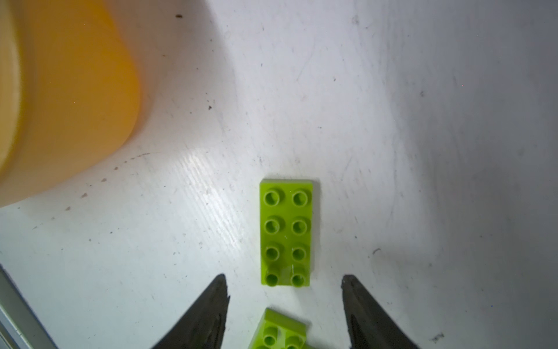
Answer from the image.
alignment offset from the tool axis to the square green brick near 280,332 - left 0.0 centimetres; down 6.3 centimetres
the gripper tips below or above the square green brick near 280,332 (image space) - above
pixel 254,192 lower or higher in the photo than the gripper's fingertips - higher
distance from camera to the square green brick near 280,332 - 13.4 centimetres
